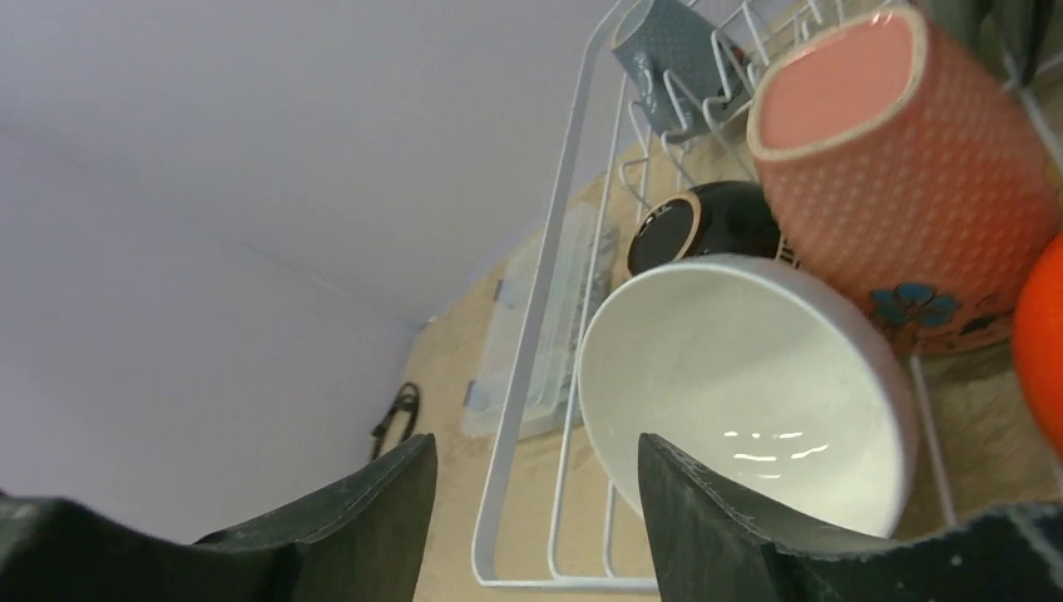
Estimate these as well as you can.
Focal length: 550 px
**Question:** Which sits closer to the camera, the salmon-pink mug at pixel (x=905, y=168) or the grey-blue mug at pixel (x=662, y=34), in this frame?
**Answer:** The salmon-pink mug.

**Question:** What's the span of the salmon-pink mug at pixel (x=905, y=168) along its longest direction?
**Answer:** 11.2cm.

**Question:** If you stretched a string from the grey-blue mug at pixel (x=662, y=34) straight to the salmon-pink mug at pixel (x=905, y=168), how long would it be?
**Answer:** 25.2cm.

